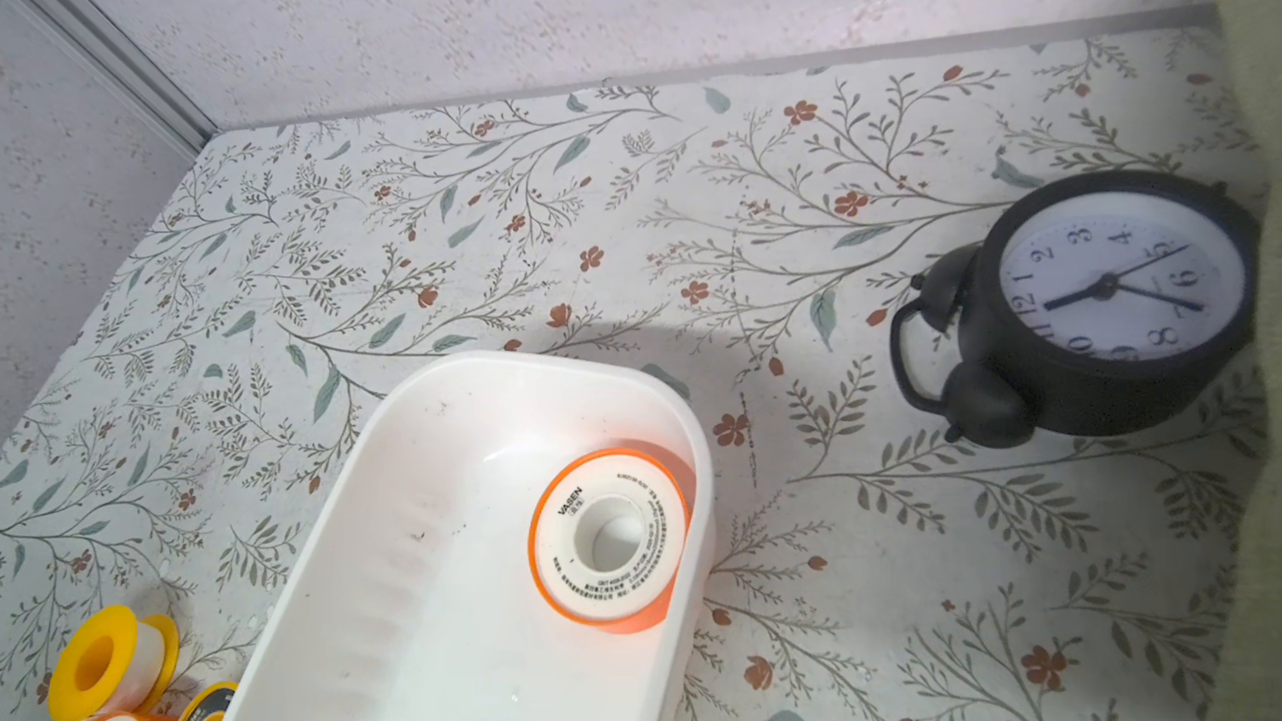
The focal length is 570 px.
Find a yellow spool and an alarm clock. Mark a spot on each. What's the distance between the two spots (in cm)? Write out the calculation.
Yellow spool: at (89, 689), depth ≈ 30.9 cm
Alarm clock: at (1099, 295), depth ≈ 21.2 cm
Offset in the image plane ≈ 50.1 cm
Depth offset = 30.9 - 21.2 = 9.7 cm
Total distance = sqrt(offset in the image plane^2 + depth offset^2) = sqrt(50.1^2 + 9.7^2) = 51.0 cm
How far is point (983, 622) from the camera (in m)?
0.209
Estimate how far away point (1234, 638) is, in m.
0.131
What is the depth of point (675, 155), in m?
0.363
